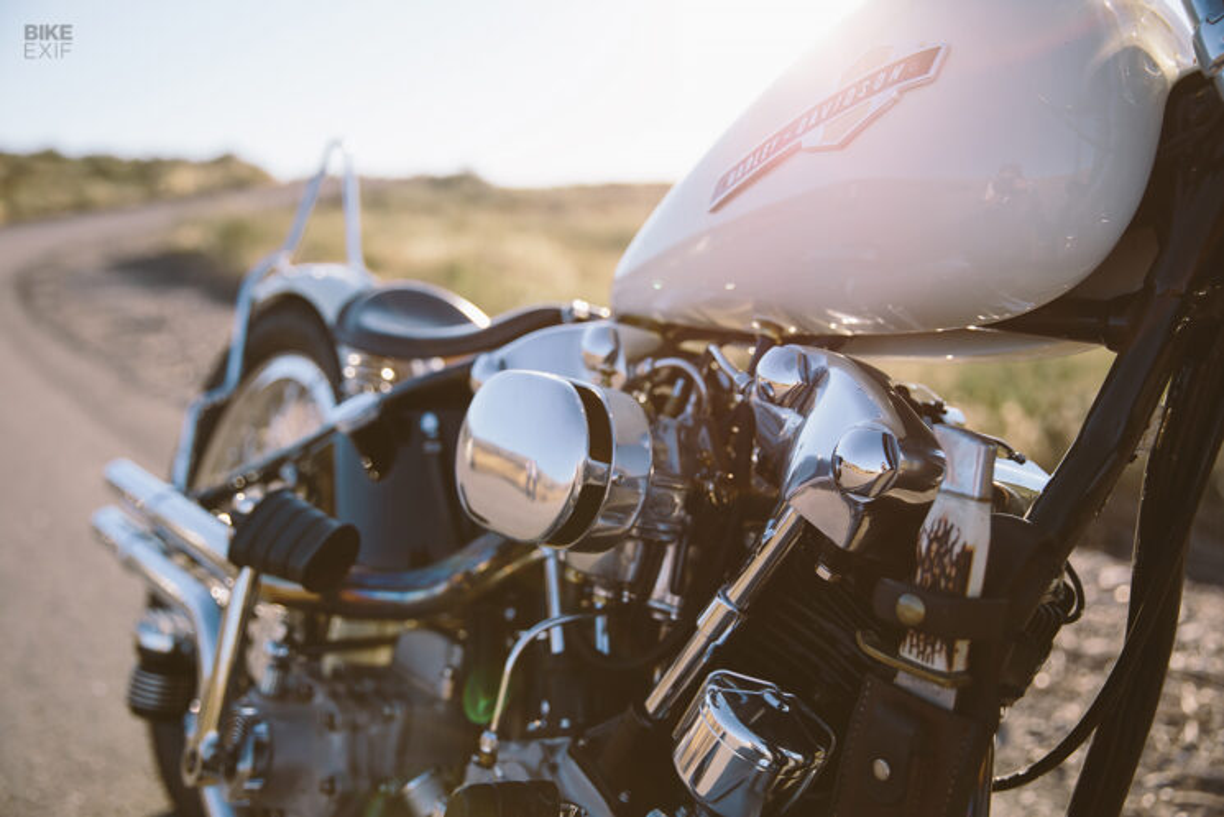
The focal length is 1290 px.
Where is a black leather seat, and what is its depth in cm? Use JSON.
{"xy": [431, 323], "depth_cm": 147.5}
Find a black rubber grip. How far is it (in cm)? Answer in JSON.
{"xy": [294, 543], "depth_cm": 121.3}
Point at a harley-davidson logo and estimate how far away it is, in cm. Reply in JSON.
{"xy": [833, 117], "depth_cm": 98.0}
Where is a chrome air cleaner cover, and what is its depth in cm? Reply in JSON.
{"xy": [554, 461], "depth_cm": 99.8}
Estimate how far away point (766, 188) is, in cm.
101.5
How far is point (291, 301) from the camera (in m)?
1.645
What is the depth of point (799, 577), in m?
0.987
